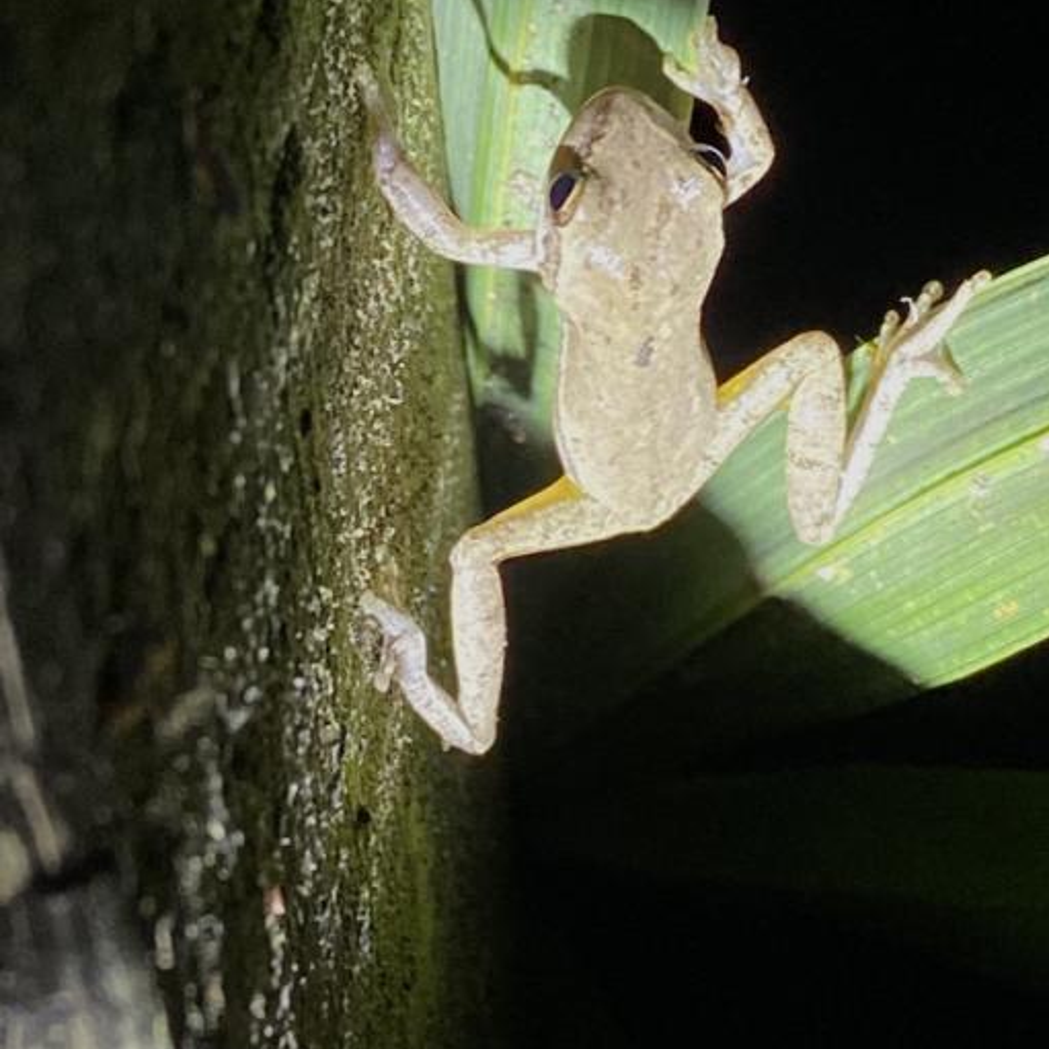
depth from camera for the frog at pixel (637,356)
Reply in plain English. 15.4 cm or so.
